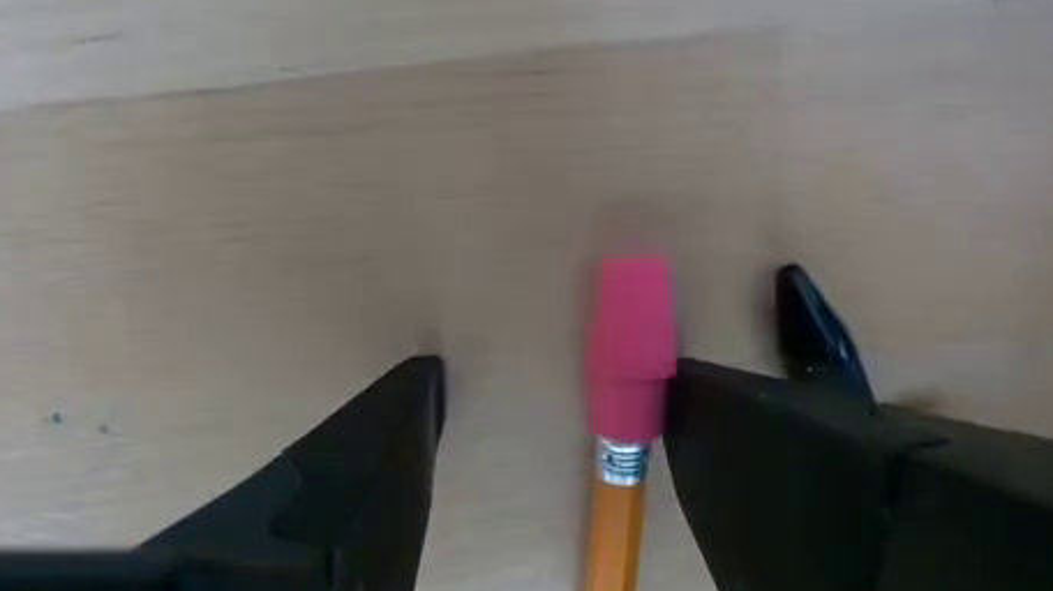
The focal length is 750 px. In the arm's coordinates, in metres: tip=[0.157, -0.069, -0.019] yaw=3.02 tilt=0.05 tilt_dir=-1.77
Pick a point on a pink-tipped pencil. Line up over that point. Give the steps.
Pink-tipped pencil: at (624, 467)
Where the gripper would land: (559, 384)
Offset right in the picture ~ 0.008 m
Offset up in the picture ~ -0.010 m
Picture right, in the arm's axes = (cos(yaw), sin(yaw)) = (cos(3.02), sin(3.02)) = (-0.993, 0.121)
Picture up, in the arm's axes = (-sin(yaw), cos(yaw)) = (-0.121, -0.993)
Move = offset right * picture right + offset up * picture up = 0.008 * (-0.993, 0.121) + (-0.010) * (-0.121, -0.993) = (-0.007, 0.011) m
New position = tip + move = (0.157, -0.069) + (-0.007, 0.011) = (0.150, -0.058) m
Distance to move = sqrt((-0.007)**2 + 0.011**2) = 0.013 m
Lined up already (within 0.02 m)? 0.013 < 0.02, so yes
